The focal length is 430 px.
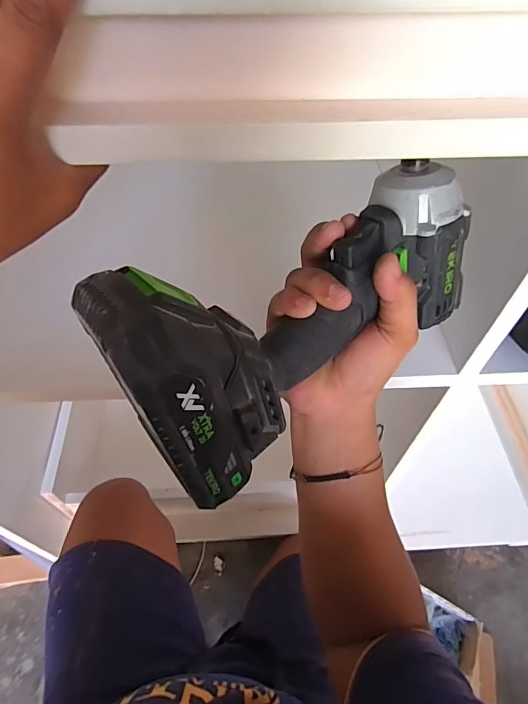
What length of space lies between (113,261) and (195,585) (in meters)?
0.660

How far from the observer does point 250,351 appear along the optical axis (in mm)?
210

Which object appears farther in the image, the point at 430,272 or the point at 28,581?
the point at 28,581

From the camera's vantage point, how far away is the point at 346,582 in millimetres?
340

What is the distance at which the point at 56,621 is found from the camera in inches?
20.86

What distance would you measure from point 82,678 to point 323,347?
1.609ft

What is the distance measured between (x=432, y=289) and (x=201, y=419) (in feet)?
0.576

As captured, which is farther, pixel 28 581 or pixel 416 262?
pixel 28 581

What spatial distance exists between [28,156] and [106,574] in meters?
0.533

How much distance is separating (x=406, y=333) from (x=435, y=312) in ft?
0.124

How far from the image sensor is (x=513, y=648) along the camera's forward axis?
811mm

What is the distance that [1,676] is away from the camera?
0.759m

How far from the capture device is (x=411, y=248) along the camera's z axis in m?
0.257

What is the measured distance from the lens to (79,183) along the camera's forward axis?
216 mm

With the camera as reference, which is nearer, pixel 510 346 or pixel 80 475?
pixel 510 346

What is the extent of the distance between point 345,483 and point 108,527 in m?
0.478

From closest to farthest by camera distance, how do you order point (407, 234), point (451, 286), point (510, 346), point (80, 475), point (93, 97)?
point (93, 97), point (407, 234), point (451, 286), point (510, 346), point (80, 475)

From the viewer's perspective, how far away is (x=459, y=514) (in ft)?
2.621

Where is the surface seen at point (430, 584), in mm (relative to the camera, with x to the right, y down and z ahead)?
(334, 468, 860)

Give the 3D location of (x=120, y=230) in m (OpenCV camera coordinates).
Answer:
(-0.173, -0.147, 0.517)

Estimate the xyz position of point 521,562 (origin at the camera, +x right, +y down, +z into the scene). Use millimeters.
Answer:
(530, 434, 881)

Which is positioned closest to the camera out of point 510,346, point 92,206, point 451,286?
point 451,286

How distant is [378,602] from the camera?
1.097 feet
